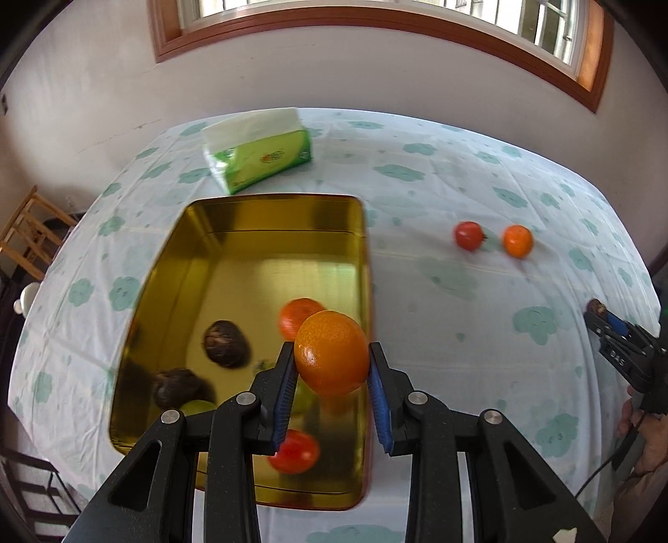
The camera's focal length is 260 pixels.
Comparing the green tissue pack with the orange @ [330, 343], which is smaller in real life?
Answer: The orange.
Would getting the green tissue pack to the orange @ [330, 343] involve moving it closer to the camera or farther from the camera?
Answer: Closer.
Toward the orange @ [330, 343] in the image: is the green tissue pack moved up or down?
Answer: Down.
